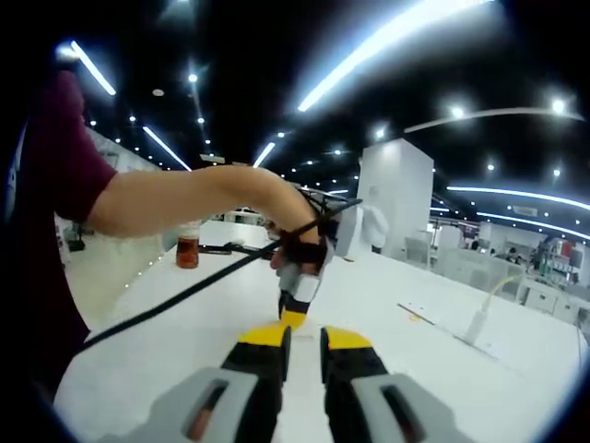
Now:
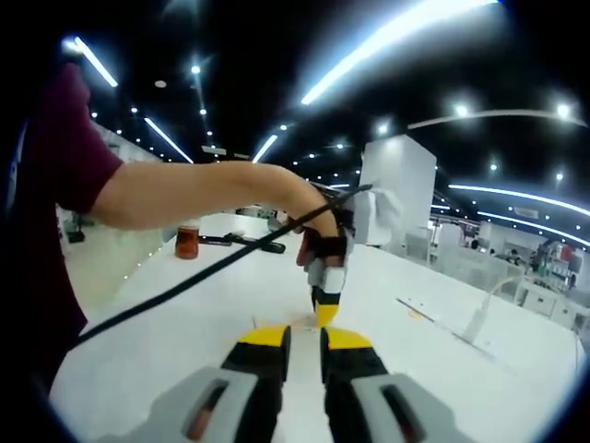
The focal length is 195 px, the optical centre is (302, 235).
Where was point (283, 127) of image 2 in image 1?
[281, 135]
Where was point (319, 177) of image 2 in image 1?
[317, 184]
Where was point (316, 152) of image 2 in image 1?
[314, 159]
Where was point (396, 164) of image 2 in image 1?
[394, 169]
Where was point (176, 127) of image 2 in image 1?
[174, 135]
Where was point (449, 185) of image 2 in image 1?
[447, 188]
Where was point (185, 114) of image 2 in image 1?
[183, 123]
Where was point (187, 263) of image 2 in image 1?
[188, 272]
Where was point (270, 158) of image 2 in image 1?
[268, 165]
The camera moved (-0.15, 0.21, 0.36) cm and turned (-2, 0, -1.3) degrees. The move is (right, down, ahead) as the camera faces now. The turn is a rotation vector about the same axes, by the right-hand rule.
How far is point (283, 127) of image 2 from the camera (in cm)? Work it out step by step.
In image 1: (281, 135)
Lens distortion: too large to triangulate
Depth: about 357.6 cm
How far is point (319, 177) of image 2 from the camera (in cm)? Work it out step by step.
In image 1: (317, 184)
Lens distortion: small
With the camera's turn undone = (317, 184) rotated by (2, 0, 1.3) degrees = (318, 177)
Parallax in x = 318 - 319 = -1 px, too small to triangulate
Depth: about 533.1 cm
